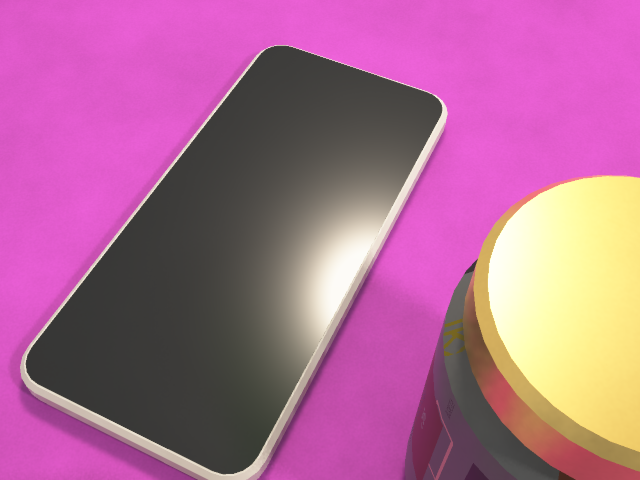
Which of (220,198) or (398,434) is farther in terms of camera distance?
(220,198)

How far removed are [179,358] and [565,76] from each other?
18.3 cm

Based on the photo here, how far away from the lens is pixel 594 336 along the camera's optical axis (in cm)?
12.1

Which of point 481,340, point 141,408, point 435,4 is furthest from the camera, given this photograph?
point 435,4

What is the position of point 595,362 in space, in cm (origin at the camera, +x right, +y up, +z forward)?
(4.3, -1.9, 11.8)

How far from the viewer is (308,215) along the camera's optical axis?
0.242 meters

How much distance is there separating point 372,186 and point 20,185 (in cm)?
11.9

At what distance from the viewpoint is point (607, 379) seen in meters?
0.116

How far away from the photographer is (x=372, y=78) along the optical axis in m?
0.279

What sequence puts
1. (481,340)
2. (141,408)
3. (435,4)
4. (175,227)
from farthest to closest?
(435,4) > (175,227) > (141,408) > (481,340)

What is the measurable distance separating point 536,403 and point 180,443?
0.112m

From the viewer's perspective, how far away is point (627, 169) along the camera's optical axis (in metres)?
0.266

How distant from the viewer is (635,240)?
0.132 m

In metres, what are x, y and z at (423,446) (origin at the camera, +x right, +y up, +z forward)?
(0.023, -0.045, 0.167)

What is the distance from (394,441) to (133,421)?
0.231 feet

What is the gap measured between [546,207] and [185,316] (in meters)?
0.119

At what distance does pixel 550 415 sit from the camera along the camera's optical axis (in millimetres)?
114

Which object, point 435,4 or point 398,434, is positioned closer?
point 398,434

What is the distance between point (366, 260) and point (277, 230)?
30 mm

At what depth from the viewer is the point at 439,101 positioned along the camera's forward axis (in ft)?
0.894

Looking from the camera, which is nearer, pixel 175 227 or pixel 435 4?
pixel 175 227

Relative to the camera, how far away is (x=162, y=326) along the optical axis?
0.716 ft

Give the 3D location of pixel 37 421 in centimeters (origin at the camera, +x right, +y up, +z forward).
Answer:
(-7.8, -5.0, 21.0)
